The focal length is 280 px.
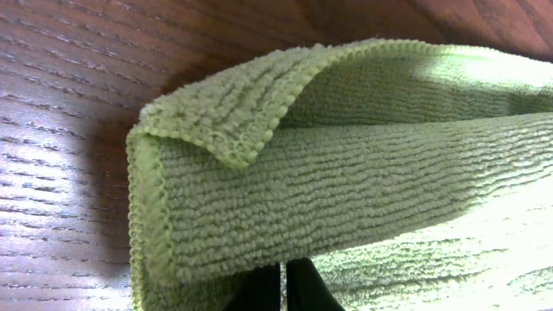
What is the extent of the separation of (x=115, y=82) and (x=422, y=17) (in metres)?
0.096

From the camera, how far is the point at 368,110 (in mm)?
87

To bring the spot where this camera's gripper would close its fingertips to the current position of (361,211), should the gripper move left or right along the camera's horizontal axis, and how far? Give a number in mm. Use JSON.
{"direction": "right", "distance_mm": 21}

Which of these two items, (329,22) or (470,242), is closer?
(329,22)

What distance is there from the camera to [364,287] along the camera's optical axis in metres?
0.103

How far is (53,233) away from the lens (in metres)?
0.074

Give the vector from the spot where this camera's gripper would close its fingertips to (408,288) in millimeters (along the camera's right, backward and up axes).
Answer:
(52, -15, -18)

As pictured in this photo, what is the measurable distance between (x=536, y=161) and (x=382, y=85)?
0.186 ft

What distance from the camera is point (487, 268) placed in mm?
129

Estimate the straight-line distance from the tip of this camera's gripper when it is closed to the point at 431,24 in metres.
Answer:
0.095

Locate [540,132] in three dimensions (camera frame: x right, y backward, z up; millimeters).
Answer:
(87, -93, 8)

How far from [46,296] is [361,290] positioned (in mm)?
100

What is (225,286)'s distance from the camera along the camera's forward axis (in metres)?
0.063

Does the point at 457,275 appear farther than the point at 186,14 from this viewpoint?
Yes

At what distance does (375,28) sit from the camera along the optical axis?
8.8 centimetres

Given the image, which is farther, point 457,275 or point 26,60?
point 457,275

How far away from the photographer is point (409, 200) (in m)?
0.072

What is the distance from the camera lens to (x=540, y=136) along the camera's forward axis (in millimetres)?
92

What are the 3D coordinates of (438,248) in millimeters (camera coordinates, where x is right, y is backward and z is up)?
(66, -114, -38)

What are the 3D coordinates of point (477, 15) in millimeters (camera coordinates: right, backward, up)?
(73, -101, 51)

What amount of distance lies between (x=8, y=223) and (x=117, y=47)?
0.052 m

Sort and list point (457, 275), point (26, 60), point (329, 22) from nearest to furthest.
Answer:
point (26, 60), point (329, 22), point (457, 275)

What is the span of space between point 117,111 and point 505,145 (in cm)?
11.2

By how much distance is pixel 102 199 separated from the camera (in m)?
0.075

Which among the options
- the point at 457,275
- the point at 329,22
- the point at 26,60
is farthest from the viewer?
the point at 457,275

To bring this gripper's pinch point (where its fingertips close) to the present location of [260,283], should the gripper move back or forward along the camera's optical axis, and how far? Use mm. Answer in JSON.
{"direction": "back", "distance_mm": 29}

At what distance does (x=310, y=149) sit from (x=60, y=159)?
0.062 m
